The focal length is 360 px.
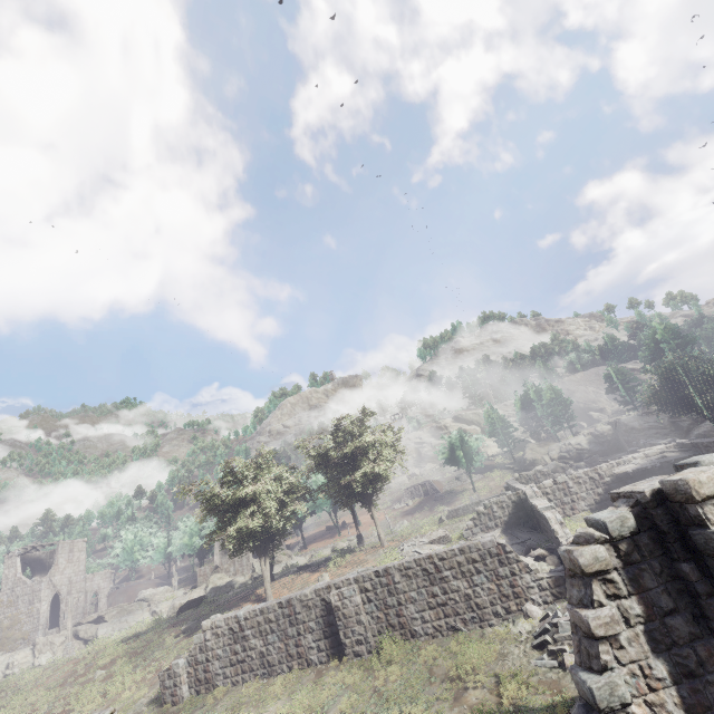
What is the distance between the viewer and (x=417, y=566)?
15734mm

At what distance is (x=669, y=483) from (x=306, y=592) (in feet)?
50.7

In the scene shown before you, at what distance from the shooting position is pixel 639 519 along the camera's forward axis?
7609 mm

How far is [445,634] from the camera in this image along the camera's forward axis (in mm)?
14805

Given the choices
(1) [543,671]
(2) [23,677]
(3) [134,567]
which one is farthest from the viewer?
(3) [134,567]

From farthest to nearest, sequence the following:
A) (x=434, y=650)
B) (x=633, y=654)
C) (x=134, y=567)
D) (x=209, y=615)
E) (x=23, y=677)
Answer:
(x=134, y=567) > (x=23, y=677) > (x=209, y=615) > (x=434, y=650) > (x=633, y=654)

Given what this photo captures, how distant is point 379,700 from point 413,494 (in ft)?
178

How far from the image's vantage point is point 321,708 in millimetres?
12984

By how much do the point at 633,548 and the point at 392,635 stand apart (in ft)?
38.2

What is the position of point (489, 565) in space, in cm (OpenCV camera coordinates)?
(554, 871, 1495)

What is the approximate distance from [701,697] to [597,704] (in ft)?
6.22

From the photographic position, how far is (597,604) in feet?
23.2

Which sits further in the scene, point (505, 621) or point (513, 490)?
point (513, 490)

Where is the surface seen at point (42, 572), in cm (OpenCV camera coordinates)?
(-4335, 2980, 4928)

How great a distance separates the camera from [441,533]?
24922mm

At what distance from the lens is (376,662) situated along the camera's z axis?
14445 mm

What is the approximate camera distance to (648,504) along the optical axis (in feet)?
24.6

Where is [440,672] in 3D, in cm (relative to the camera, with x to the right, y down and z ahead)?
(299, 1135, 1285)

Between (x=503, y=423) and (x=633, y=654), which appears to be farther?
(x=503, y=423)

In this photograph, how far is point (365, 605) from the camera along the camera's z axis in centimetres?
1597

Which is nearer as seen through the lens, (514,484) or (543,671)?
(543,671)

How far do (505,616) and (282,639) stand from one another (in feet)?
32.9

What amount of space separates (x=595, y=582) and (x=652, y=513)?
6.21 ft
